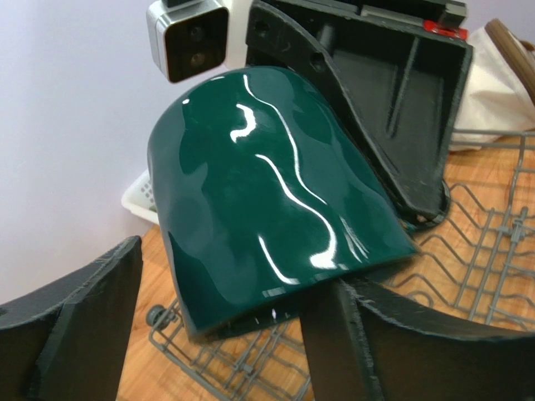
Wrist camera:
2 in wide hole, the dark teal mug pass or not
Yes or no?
no
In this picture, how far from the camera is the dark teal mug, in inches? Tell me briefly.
Somewhere near 4.0 in.
